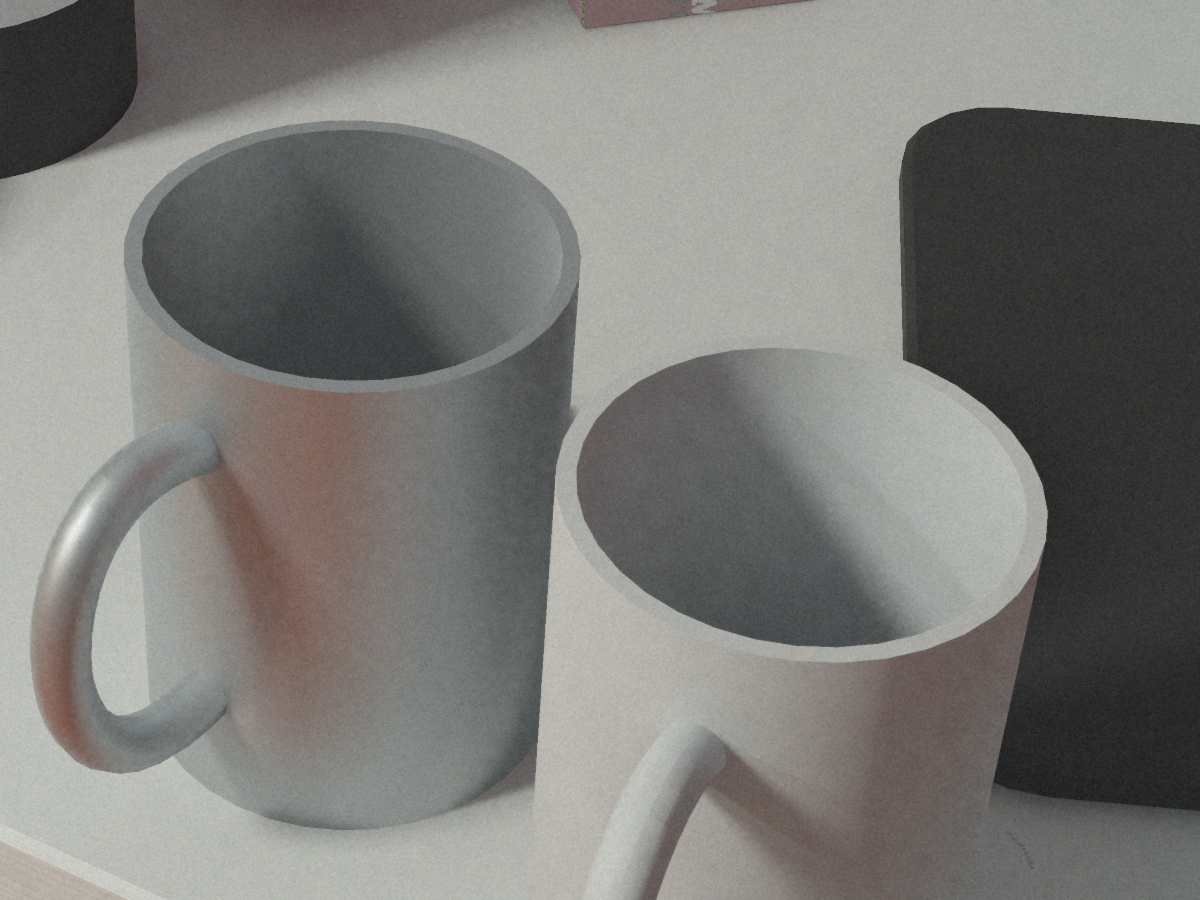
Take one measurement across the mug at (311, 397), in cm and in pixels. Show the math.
Actual size ≈ 12.5 cm
Endpoints: (270, 818), (339, 121)
Size in pixels = √((339 − 270)² + (818 − 121)²) = 700 px
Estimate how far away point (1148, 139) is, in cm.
68.3
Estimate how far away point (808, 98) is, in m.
0.706
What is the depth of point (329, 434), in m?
0.454
